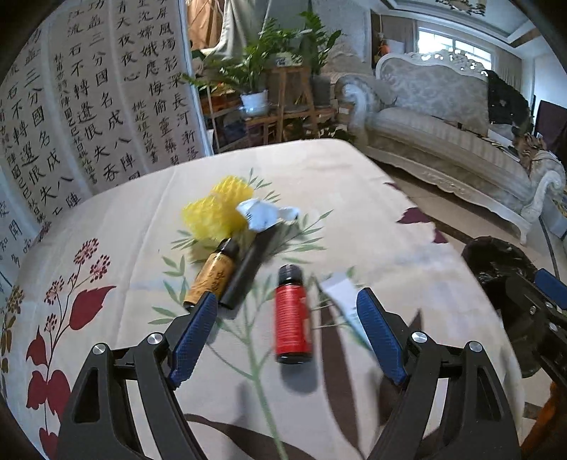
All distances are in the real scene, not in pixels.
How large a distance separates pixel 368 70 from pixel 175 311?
14.677ft

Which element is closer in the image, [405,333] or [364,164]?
[405,333]

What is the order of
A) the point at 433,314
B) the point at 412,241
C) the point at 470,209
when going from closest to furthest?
1. the point at 433,314
2. the point at 412,241
3. the point at 470,209

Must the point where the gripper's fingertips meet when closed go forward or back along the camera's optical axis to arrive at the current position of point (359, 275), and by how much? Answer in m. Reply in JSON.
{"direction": "forward", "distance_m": 0.043}

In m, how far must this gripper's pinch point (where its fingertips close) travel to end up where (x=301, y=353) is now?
0.04

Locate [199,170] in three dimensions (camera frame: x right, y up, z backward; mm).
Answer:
(-146, 113, -333)

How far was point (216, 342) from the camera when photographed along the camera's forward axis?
14.1 centimetres

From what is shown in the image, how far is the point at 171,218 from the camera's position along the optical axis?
24.8cm

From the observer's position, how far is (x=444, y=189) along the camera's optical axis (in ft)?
3.95

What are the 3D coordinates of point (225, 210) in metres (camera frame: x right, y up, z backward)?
(-0.054, 0.025, -0.190)

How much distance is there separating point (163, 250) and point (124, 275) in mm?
56

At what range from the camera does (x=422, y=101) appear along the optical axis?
4.392 ft

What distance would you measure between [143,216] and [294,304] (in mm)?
250

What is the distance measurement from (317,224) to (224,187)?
0.330ft

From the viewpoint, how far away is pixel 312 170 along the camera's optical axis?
0.30 m

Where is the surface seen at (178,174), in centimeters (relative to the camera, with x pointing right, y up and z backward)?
(-18.9, 11.2, -33.6)

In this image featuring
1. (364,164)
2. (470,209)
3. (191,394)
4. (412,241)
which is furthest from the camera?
(470,209)

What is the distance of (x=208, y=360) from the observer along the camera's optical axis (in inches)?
5.13

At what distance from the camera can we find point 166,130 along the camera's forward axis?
78.7cm

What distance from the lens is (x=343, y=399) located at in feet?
0.35

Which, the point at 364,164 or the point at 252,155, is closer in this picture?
the point at 364,164

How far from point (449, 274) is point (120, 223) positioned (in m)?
0.41

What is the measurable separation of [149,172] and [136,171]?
0.07 m

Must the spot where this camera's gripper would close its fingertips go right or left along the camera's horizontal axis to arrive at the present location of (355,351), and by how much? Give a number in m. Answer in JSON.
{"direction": "right", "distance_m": 0.048}

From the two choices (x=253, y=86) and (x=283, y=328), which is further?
(x=253, y=86)

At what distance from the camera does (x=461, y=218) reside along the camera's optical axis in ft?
3.62

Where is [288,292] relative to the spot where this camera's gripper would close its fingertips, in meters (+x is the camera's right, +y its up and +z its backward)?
(0.002, -0.002, -0.014)
